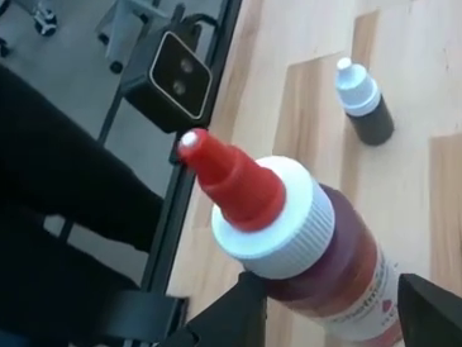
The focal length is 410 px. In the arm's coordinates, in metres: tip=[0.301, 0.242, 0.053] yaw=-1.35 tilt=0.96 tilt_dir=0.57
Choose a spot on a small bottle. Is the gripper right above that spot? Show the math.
Small bottle: at (287, 227)
Where the gripper would land: (334, 290)
Gap right in the picture ≈ -0.001 m
Gap up in the picture ≈ 0.005 m
Picture right, in the arm's axes = (cos(yaw), sin(yaw)) = (cos(-1.35), sin(-1.35)) = (0.219, -0.976)
Picture up, in the arm's axes = (-sin(yaw), cos(yaw)) = (0.976, 0.219)
Move = gap right · picture right + gap up · picture up = -0.001 · (0.219, -0.976) + 0.005 · (0.976, 0.219) = (0.005, 0.002) m
New position = tip + move = (0.301, 0.242) + (0.005, 0.002) = (0.306, 0.244) m
Length of the move = √(0.005² + 0.002²) = 0.005 m
Lined up (within 0.02 m)? 0.005 < 0.02, so yes
